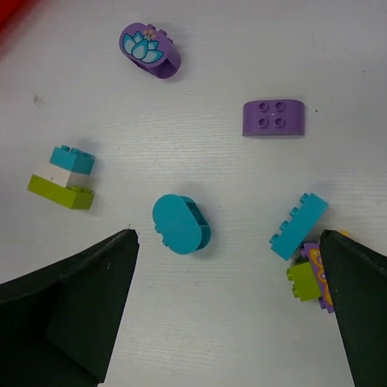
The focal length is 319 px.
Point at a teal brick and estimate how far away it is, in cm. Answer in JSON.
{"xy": [299, 226], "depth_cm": 28.4}
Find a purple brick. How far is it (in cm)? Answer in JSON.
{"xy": [273, 119], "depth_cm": 30.9}
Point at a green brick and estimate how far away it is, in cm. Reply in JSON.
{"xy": [302, 280], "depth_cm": 28.0}
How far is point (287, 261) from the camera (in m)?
0.313
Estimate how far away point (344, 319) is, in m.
0.118
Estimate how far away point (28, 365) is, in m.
0.072
